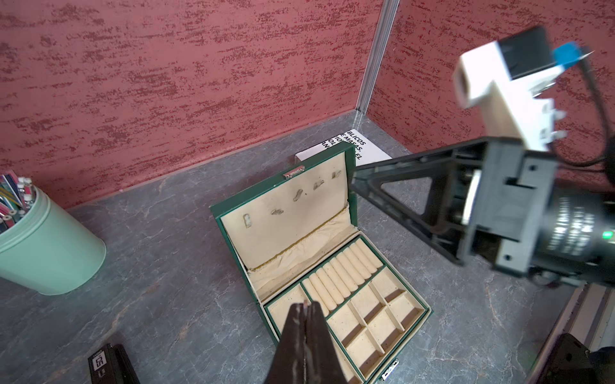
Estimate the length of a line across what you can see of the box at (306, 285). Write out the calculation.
Actual span: about 23.3 cm
Edge pixels: (257, 309), (379, 251)
Span in pixels = sqrt((379 - 257)^2 + (309 - 251)^2) = 135 px
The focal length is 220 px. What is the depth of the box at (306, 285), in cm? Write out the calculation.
Depth = focal length * actual span / span in pixels = 220 * 23.3 / 135 = 38.0 cm
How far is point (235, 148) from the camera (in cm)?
64.8
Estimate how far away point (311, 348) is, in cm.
6.8
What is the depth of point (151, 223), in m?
0.47
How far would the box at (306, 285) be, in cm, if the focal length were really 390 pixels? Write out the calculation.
Depth = focal length * actual span / span in pixels = 390 * 23.3 / 135 = 67.3 cm
